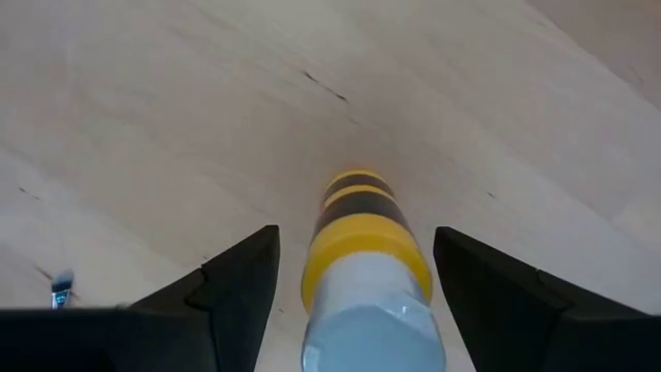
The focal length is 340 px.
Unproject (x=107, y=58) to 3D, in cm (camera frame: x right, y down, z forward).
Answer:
(-9.9, -5.6, 14.9)

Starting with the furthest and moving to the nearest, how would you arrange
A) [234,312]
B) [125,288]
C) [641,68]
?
[125,288] > [641,68] > [234,312]

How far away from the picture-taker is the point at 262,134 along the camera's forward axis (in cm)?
15.3

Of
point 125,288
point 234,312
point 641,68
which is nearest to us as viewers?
point 234,312

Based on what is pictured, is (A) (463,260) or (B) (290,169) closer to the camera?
(A) (463,260)

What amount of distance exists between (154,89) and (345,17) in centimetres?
9.1

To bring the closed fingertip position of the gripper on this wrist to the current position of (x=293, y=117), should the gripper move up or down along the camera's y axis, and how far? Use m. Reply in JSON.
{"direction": "up", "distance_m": 0.048}

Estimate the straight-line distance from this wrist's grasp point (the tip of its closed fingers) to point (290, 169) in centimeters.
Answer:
6.0

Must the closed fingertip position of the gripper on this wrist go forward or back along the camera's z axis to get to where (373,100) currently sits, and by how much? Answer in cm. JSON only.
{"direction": "forward", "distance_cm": 3.7}

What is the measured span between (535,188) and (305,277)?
122 mm

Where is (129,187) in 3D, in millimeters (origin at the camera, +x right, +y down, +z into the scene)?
(-97, 2, 163)

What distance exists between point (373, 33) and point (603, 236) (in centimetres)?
14.0

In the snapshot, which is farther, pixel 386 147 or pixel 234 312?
pixel 386 147

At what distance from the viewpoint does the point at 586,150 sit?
14.6 cm

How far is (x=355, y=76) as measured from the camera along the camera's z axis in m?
0.145

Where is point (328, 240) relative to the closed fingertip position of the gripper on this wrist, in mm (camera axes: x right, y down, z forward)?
(-10, -4, -23)

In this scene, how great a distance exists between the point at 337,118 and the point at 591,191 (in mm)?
119

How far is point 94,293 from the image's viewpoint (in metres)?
0.178

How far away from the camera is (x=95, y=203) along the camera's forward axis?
16.6cm

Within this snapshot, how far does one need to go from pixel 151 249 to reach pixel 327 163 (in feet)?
0.330

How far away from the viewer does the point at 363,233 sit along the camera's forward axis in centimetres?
8.3

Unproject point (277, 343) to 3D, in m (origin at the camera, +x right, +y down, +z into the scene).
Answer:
(-0.027, 0.085, 0.178)

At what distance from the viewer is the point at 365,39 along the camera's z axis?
14.1 cm

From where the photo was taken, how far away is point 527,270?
0.074 meters

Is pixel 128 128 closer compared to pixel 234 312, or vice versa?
pixel 234 312

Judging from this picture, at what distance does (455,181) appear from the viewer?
0.500 feet

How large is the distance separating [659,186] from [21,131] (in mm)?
295
